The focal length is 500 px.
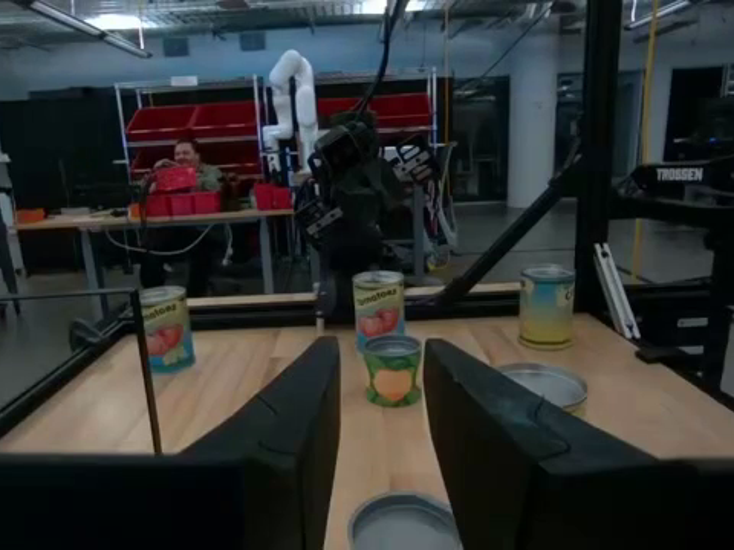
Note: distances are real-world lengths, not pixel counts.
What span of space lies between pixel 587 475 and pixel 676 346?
878mm

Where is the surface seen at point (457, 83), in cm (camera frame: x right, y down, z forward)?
(91.0, -193.5, 504.7)

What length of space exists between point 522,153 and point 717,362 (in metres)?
4.62

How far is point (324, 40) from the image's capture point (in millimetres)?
4985

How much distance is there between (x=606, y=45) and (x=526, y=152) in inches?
184.53

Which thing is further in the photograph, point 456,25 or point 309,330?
point 456,25

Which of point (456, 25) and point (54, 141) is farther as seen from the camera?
point (456, 25)

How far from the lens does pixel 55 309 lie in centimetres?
387.0

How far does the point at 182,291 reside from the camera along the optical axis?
0.63 m

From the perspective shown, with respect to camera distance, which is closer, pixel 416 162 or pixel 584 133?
pixel 416 162

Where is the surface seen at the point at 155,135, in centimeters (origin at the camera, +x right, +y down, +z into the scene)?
(-152.6, -100.6, 349.5)

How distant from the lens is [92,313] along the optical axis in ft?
11.62

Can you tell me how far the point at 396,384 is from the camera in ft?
1.65

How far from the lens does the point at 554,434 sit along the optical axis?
0.07 metres

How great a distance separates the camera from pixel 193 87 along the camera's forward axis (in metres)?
4.09

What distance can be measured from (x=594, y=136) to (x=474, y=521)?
0.75 m

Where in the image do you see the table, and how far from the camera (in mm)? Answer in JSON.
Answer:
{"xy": [526, 335], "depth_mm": 672}

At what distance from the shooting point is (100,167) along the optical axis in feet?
13.05
